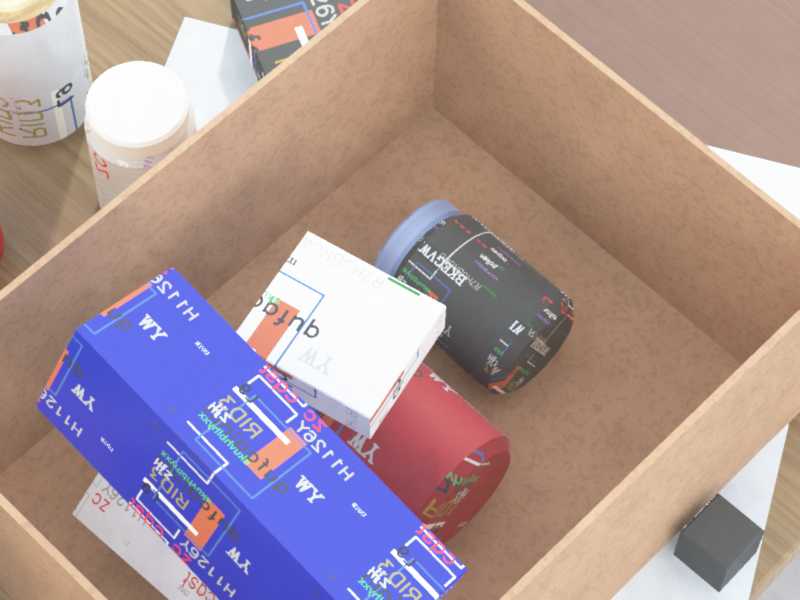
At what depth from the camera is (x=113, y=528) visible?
4.066ft

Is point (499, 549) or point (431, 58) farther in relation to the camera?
point (431, 58)

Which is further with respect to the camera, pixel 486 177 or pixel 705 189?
pixel 486 177

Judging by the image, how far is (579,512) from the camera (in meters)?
1.314

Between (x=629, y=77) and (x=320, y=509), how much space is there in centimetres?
93.5

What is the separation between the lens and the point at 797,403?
4.353ft

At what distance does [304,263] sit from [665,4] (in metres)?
0.702

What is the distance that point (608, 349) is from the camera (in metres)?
1.364

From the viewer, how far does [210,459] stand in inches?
42.99

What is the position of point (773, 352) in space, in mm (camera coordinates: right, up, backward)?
(191, -27, -1188)

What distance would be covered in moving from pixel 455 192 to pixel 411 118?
5.5 centimetres

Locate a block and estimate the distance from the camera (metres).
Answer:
(718, 542), 1.273 metres

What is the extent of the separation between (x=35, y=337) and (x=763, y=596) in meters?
1.045

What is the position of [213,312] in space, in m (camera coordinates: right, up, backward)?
(-0.092, -0.006, -1.144)

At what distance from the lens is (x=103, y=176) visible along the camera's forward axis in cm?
134.8

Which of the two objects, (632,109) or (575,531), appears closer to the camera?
(575,531)

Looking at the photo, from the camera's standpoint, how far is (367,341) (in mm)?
1210

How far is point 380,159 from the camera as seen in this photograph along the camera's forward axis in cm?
142.5
